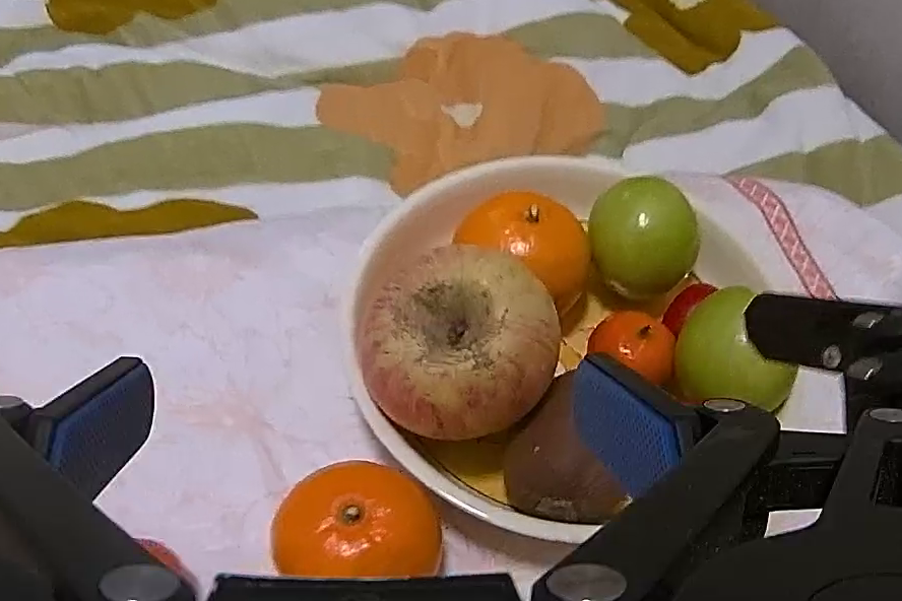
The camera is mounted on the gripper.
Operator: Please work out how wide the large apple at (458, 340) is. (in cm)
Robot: I'd say 7.1 centimetres.
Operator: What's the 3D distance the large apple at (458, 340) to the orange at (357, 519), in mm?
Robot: ~69 millimetres
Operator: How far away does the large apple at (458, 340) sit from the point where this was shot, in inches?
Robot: 10.0 inches or so.
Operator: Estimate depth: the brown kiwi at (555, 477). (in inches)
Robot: That's 9.7 inches.
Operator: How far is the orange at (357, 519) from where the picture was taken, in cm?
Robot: Depth: 23.2 centimetres.
